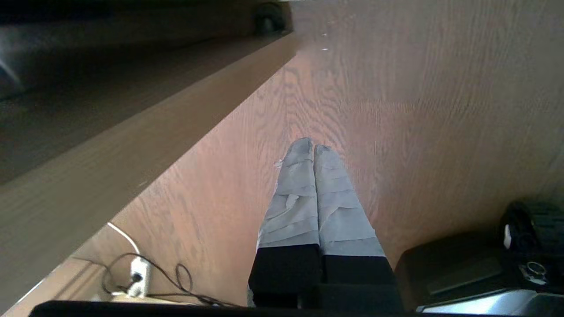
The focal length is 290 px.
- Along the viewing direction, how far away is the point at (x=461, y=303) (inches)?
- 21.2 inches.
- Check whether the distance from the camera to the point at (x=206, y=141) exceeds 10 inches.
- Yes.
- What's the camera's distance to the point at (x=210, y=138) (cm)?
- 64.0 centimetres.
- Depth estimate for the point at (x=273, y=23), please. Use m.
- 0.485 metres.
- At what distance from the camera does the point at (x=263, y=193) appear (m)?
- 0.679 metres.
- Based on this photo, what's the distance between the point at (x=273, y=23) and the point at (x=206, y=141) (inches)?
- 11.6 inches.
